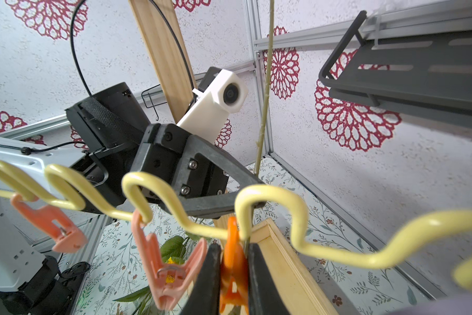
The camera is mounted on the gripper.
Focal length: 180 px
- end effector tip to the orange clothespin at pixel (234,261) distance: 17 millimeters.
